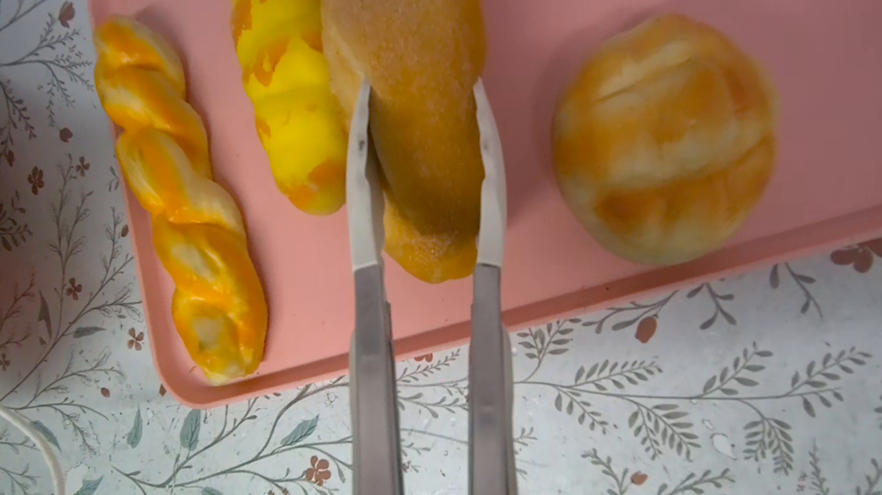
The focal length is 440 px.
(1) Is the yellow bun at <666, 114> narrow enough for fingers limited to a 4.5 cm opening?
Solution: no
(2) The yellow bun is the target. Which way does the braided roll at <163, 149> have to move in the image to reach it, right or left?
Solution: right
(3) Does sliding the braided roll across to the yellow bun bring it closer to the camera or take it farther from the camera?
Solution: closer
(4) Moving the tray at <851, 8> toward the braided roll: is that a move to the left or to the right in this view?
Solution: left
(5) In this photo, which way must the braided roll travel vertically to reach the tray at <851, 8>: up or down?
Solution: up
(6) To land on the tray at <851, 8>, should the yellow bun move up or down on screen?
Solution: up
